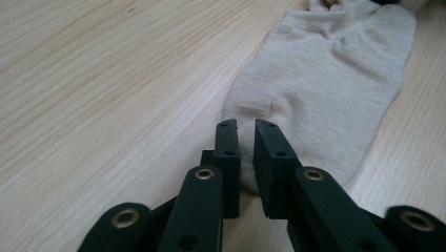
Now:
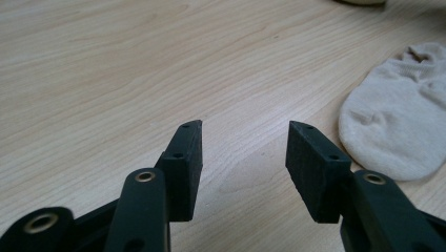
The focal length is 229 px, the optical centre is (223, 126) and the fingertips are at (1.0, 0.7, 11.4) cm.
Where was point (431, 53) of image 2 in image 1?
out of view
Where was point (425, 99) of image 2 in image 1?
[339, 61]
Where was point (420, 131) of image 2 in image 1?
[333, 115]
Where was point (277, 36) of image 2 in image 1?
[133, 8]
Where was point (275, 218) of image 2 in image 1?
out of view
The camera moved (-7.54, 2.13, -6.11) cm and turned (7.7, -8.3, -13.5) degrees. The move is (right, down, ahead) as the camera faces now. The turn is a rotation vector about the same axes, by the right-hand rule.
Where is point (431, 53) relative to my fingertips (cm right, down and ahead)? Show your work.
Same point in image 1: out of view, so can't triangulate
Depth by eye ≈ 22.2 cm
Right of the camera ≈ 20.4 cm
Down from the camera ≈ -7.2 cm
Offset = (right, down, depth) − fingertips = (20.4, -7.2, 22.2) − (1.0, 0.7, 11.4) = (19.4, -7.9, 10.8) cm
If I closed now, would that point be between the fingertips? no
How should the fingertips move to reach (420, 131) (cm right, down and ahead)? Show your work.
Same point in image 1: (333, 115)
Lens distortion: small
With the camera's turn undone = (333, 115) rotated by (-7.7, 8.3, 13.5) degrees = (374, 179)
Disparity in y = 179 − 131 = 48 px
Pixels from centre = 179 − 126 = 53 px
Depth = (focal length × move down − pixels from centre × move ahead) / disparity = (229 × 2.13 − 53 × (-6.11)) / 48 = (487.77 − (-323.83)) / 48 = 811.6 / 48 = 16.9 cm
Right of the camera ≈ 14.7 cm
Down from the camera ≈ 0.4 cm
Offset = (right, down, depth) − fingertips = (14.7, 0.4, 16.9) − (1.0, 0.7, 11.4) = (13.7, -0.3, 5.5) cm
If I closed now, would that point be between the fingertips? no
